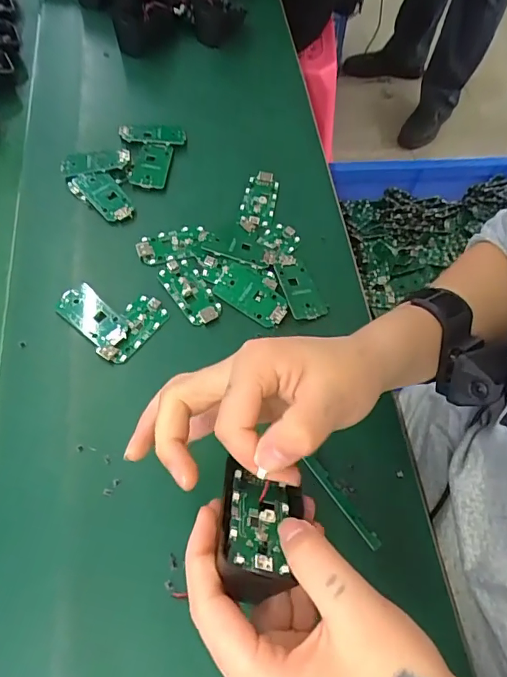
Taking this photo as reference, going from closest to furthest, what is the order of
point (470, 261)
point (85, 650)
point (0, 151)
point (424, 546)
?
point (85, 650) → point (424, 546) → point (470, 261) → point (0, 151)

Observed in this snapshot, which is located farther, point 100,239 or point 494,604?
point 100,239

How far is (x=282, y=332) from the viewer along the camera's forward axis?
1.284 ft

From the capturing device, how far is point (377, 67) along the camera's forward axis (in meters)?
1.850

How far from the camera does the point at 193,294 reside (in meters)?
0.396

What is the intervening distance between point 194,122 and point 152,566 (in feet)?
1.376

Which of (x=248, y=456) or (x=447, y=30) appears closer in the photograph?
(x=248, y=456)

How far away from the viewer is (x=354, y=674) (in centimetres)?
18.0

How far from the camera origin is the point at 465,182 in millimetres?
891

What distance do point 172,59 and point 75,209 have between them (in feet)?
0.755

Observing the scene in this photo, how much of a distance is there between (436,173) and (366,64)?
1.231 metres

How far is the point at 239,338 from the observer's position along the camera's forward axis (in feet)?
1.267

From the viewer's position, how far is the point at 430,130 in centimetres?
157.8

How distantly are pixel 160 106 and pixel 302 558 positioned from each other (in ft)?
1.577

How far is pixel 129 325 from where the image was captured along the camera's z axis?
14.87 inches

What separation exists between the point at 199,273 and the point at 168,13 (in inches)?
14.42

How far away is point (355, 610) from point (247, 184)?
0.383 meters

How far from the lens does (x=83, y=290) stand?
0.387 m

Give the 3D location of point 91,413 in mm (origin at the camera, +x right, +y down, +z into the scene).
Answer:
(-118, 55, 345)

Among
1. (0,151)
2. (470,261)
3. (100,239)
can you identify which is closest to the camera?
(470,261)

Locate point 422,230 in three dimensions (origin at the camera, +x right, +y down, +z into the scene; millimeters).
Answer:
(315, -201, 883)

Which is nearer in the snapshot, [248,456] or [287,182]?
[248,456]

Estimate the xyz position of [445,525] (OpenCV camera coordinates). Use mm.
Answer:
(144, 141, 352)
